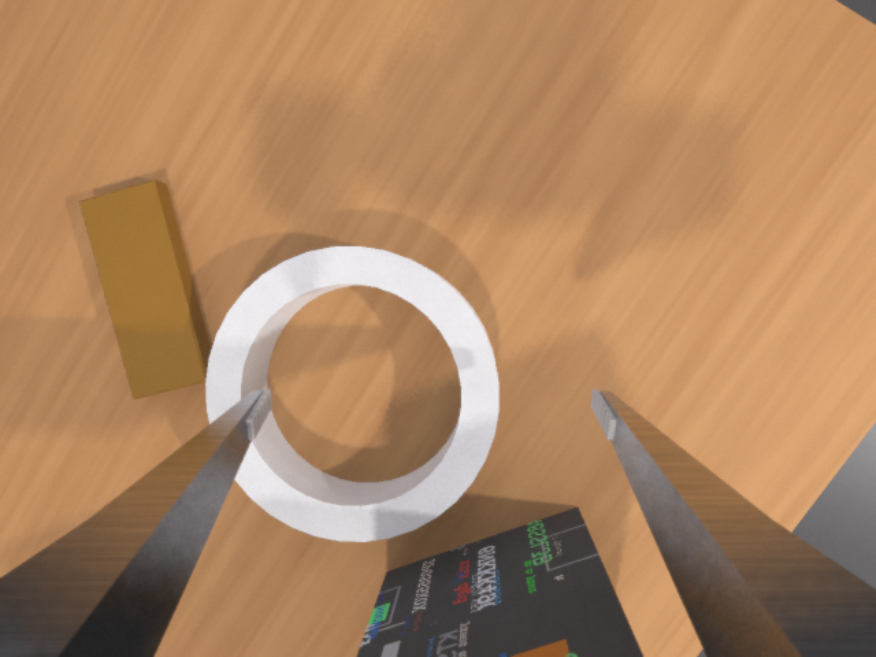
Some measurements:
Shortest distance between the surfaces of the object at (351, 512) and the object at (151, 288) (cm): 0.7 centimeters
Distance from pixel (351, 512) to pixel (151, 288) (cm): 11.0 centimeters
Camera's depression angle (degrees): 84 degrees
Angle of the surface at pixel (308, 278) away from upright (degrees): 90 degrees
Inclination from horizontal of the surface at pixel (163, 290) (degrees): 0 degrees
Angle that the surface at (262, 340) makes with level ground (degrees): 89 degrees
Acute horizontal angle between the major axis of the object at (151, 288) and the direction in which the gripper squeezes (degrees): 76 degrees
